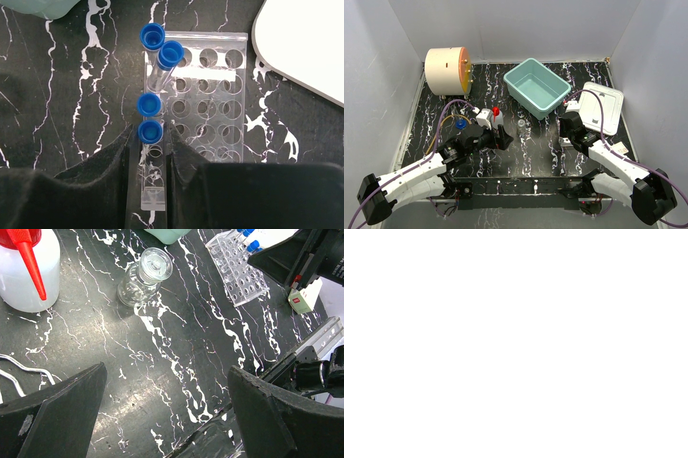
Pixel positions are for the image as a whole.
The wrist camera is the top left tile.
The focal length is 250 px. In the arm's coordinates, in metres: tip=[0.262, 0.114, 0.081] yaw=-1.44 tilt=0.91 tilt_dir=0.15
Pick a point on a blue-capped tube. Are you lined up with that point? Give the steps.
Blue-capped tube: at (150, 131)
Where the gripper would land if lowered straight down: (149, 129)
Error right in the picture: about 0.001 m
Error up in the picture: about 0.000 m
Picture right, in the arm's axes = (cos(yaw), sin(yaw)) = (cos(-1.44), sin(-1.44)) = (0.130, -0.991)
Picture up, in the arm's axes = (-sin(yaw), cos(yaw)) = (0.991, 0.130)
Move = error right * picture right + error up * picture up = 0.001 * (0.130, -0.991) + 0.000 * (0.991, 0.130) = (0.000, -0.001) m
Goal = tip + move = (0.262, 0.114) + (0.000, -0.001) = (0.262, 0.113) m
Distance to move = sqrt(0.000^2 + (-0.001)^2) = 0.001 m
Lined up (within 0.02 m)? 0.001 < 0.02, so yes
